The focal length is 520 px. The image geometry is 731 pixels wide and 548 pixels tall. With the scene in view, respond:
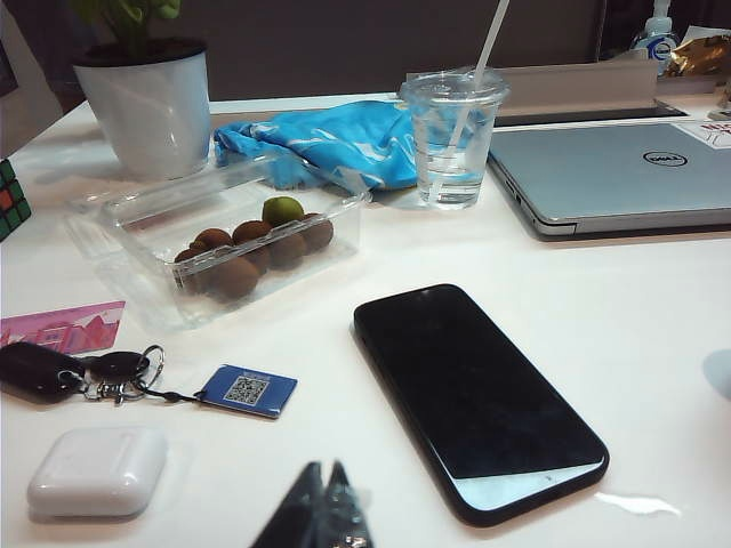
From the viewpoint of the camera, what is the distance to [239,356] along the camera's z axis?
1.075ft

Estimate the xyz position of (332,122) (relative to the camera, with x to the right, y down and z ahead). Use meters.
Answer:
(-0.050, -0.180, 0.611)

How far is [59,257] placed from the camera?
0.439 m

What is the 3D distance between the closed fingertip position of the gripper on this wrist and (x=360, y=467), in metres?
0.173

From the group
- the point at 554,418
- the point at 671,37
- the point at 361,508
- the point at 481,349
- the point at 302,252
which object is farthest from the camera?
the point at 671,37

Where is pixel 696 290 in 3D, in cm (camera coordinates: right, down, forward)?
(22.9, 1.1, 37.3)

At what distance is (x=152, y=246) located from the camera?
0.452 meters

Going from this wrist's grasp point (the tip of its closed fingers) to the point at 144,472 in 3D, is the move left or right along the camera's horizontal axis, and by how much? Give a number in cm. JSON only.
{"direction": "left", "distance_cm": 9.8}

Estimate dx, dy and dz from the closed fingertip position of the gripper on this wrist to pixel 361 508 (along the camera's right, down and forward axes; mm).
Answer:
(3, 69, 144)

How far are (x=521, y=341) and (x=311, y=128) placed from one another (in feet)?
1.209

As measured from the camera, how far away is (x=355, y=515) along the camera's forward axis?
0.769 feet

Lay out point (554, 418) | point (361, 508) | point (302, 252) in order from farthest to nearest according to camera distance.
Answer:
1. point (302, 252)
2. point (554, 418)
3. point (361, 508)

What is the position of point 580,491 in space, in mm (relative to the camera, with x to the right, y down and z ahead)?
(96, 101, 244)

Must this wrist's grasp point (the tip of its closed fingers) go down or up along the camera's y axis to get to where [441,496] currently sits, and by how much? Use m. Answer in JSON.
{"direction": "down", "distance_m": 0.065}

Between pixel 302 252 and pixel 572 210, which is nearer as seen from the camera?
pixel 302 252

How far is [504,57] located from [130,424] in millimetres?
714

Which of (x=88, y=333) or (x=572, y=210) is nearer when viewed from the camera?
(x=88, y=333)

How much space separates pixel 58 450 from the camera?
0.249m

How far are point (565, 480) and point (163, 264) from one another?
0.255m

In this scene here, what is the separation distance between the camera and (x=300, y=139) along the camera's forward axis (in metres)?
0.558

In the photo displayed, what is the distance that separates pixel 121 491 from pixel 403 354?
0.160 meters

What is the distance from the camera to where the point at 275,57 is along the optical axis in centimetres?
76.1

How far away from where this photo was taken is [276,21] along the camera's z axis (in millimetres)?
733

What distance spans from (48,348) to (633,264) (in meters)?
0.413

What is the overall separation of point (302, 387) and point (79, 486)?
0.387ft

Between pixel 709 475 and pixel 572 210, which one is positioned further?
pixel 572 210

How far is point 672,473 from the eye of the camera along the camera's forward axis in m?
0.251
